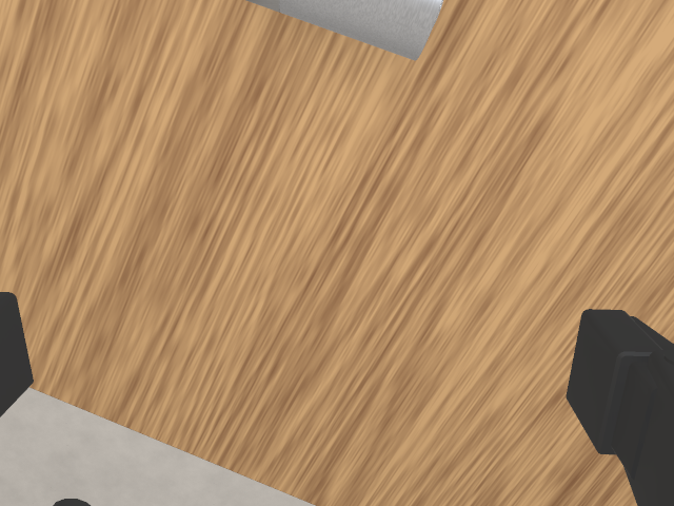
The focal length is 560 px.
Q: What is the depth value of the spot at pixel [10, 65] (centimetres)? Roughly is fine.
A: 21 cm
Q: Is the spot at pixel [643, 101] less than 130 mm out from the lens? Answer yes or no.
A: No
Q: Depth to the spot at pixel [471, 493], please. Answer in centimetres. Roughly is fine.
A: 27 cm
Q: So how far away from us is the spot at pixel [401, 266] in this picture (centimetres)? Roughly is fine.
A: 23 cm
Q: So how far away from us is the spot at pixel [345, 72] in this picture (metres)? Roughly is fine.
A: 0.20 m
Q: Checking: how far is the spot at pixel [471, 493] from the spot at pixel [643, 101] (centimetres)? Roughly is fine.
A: 19 cm
